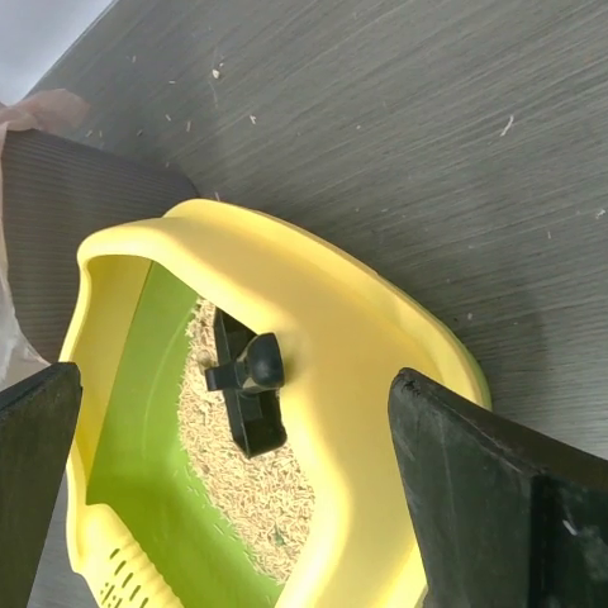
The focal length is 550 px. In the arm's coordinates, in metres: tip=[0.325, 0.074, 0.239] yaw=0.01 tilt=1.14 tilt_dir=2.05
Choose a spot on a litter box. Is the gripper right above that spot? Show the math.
Litter box: pixel (156, 550)
Spot straight below the gripper: (457, 365)
Error right in the image ≈ -0.273 m
Error up in the image ≈ -0.161 m
Image right, in the arm's axes = (cos(yaw), sin(yaw)) = (cos(0.01), sin(0.01)) = (1.000, 0.010)
Image up, in the arm's axes = (-sin(yaw), cos(yaw)) = (-0.010, 1.000)
Move = error right · image right + error up · image up = -0.273 · (1.000, 0.010) + (-0.161) · (-0.010, 1.000) = (-0.271, -0.164) m
Goal = tip + move = (0.325, 0.074) + (-0.271, -0.164) = (0.054, -0.090) m
Length of the move = √((-0.271)² + (-0.164)²) = 0.317 m
Lined up (within 0.02 m)? 0.317 ≥ 0.02, so no
